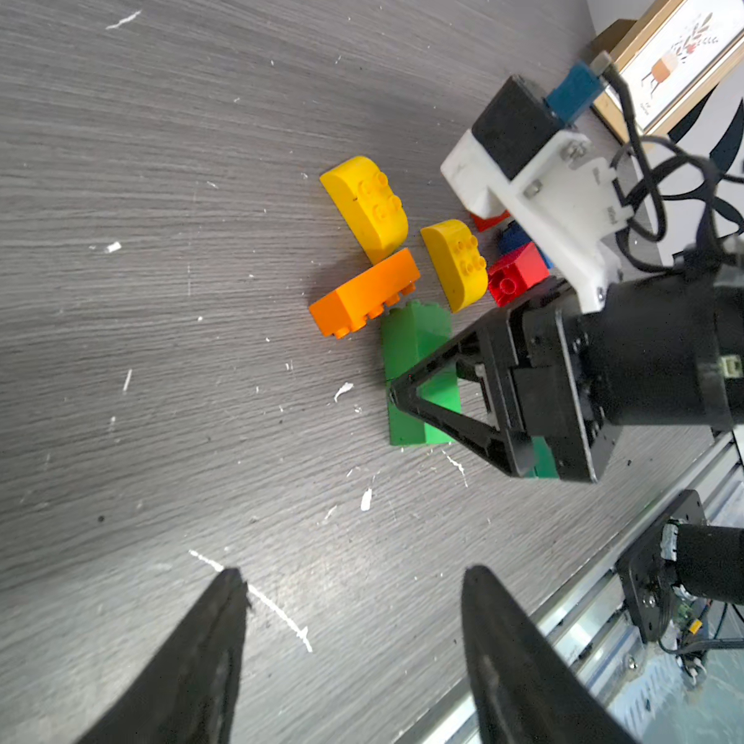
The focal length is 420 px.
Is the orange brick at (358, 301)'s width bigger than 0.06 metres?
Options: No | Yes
No
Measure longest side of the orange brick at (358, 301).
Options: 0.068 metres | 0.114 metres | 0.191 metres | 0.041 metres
0.068 metres
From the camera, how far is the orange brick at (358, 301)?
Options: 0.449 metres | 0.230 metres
0.230 metres
